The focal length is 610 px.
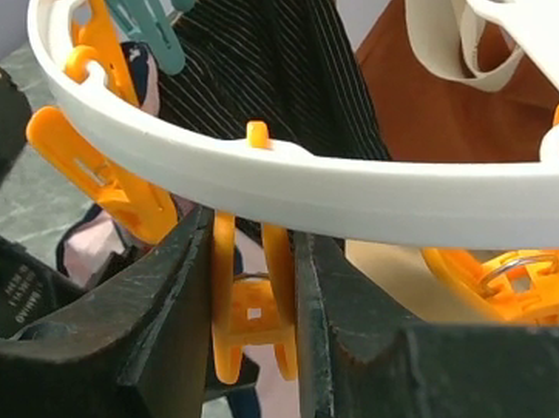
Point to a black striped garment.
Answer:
[264,40]

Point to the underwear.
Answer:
(278, 417)

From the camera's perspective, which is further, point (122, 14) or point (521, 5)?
point (122, 14)

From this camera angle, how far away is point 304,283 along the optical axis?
10.4cm

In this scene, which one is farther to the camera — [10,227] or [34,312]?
[10,227]

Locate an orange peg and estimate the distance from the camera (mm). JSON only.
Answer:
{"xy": [252, 310], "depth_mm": 138}

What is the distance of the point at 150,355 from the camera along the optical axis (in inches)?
2.92

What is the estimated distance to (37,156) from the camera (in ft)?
2.598

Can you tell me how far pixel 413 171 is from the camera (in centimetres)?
9.5

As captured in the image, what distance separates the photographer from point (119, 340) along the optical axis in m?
0.071

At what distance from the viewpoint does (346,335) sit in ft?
0.244

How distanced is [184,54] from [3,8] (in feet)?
2.572

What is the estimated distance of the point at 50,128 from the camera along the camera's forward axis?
167mm

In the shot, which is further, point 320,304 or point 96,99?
point 96,99

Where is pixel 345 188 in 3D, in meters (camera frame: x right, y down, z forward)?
(0.011, -0.003, 0.100)

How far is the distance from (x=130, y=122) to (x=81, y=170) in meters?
0.060

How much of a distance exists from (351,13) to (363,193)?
22.87 inches

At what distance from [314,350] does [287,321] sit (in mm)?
46

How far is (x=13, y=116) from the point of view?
20.5 centimetres

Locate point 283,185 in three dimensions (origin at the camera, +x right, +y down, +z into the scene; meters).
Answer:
(0.001, -0.004, 0.105)
